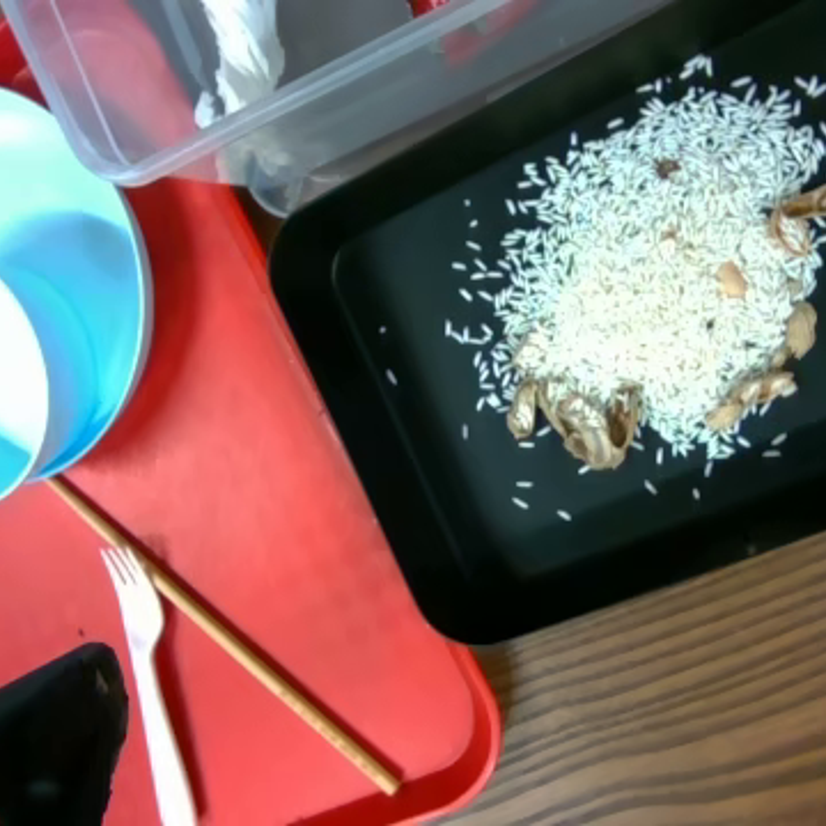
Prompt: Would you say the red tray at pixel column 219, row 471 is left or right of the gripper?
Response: I'd say left.

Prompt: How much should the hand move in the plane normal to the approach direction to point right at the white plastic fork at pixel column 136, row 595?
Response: It's 17.1 centimetres left and 16.4 centimetres down in the gripper's frame.

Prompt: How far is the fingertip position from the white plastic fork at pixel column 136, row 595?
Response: 32.4 centimetres away.

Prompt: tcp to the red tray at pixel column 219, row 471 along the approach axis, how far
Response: Still 23.6 centimetres.

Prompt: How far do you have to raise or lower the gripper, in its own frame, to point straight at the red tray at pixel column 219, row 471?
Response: The up/down move of the end effector in its own frame that lines it up with the red tray at pixel column 219, row 471 is 10.1 centimetres down.

